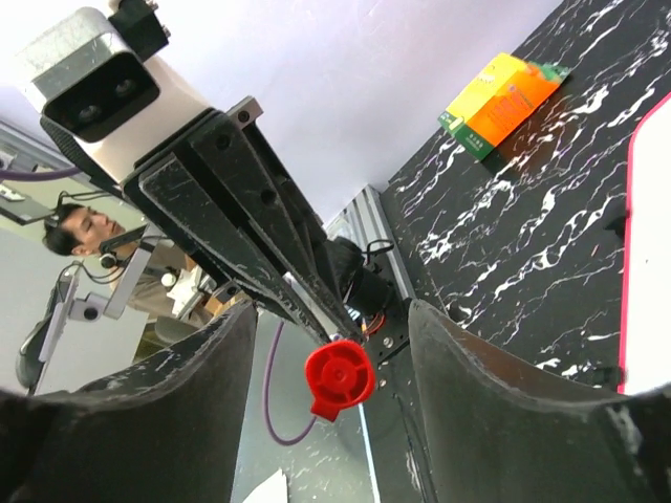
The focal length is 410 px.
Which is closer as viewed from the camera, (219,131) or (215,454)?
(215,454)

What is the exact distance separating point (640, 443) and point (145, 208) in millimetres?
195

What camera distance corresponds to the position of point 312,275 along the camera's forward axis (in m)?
0.193

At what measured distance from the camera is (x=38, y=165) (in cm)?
73.2

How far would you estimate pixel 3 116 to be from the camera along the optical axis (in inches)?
27.80

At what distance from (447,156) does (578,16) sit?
26.6 cm

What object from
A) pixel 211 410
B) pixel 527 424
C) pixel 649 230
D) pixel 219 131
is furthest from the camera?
pixel 649 230

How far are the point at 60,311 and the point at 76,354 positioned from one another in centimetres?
190.8

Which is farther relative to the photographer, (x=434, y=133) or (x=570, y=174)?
(x=434, y=133)

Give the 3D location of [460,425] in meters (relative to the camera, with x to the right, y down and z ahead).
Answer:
(0.028, 0.039, 0.094)

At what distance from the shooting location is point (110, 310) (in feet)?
2.435

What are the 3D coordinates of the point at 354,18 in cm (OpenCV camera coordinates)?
(2.5, -38.4, 65.7)

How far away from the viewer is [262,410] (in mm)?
752

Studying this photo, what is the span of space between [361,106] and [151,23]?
62.1 centimetres

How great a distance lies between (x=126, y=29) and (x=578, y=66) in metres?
0.579

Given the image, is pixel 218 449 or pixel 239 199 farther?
pixel 239 199

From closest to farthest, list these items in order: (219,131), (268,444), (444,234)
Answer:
1. (219,131)
2. (444,234)
3. (268,444)

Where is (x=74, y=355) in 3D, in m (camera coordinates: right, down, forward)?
(-1.404, 0.529, 2.153)

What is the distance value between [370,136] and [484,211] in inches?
12.54

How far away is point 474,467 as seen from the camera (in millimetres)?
88

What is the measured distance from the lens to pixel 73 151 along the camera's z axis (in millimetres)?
204

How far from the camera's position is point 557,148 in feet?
1.651

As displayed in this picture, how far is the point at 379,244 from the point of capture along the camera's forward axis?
27.82 inches
